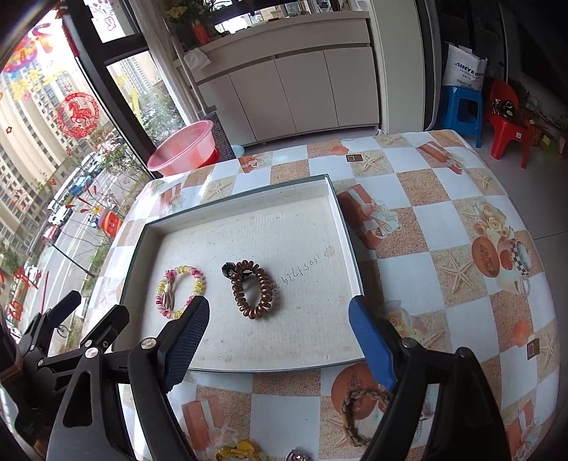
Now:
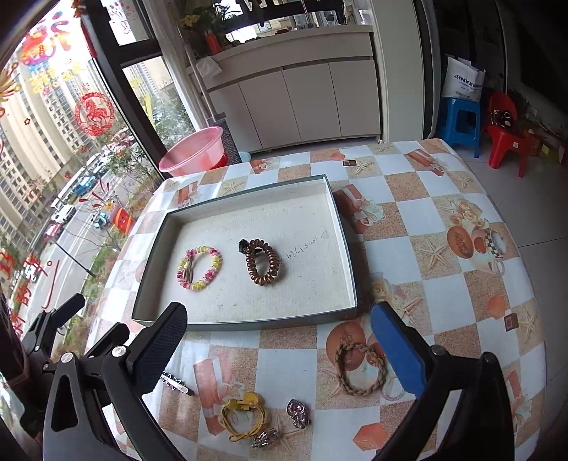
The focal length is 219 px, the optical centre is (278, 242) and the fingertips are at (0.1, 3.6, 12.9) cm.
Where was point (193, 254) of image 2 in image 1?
[173, 275]
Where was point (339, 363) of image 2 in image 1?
[347, 414]
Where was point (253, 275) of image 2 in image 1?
[242, 306]
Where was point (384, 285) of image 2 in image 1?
[401, 317]
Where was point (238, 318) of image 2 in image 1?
[226, 358]
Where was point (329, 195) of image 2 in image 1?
[333, 199]
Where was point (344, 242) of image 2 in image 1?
[354, 261]
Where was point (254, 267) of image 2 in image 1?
[242, 296]
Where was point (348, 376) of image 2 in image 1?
[357, 425]
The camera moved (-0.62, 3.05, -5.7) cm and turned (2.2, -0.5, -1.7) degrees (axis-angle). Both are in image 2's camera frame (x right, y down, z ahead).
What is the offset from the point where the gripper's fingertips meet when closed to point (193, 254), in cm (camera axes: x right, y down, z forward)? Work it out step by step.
Same point in image 1: (173, 275)
Lens distortion: too large to triangulate
Estimated depth ≈ 31.4 cm
Right of the camera ≈ -12.9 cm
Down from the camera ≈ 1.9 cm
Offset = (right, down, depth) − fingertips = (-12.9, 1.9, 31.4) − (0.1, 3.6, 12.9) = (-13.0, -1.7, 18.5) cm
Between the fingers? no
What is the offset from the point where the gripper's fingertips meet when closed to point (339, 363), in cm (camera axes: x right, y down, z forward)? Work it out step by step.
Same point in image 1: (347, 414)
Lens distortion: too large to triangulate
Estimated depth ≈ 18.8 cm
Right of the camera ≈ 6.1 cm
Down from the camera ≈ 12.1 cm
Offset = (right, down, depth) − fingertips = (6.1, 12.1, 18.8) − (0.1, 3.6, 12.9) = (6.0, 8.5, 5.9) cm
Between the fingers? no
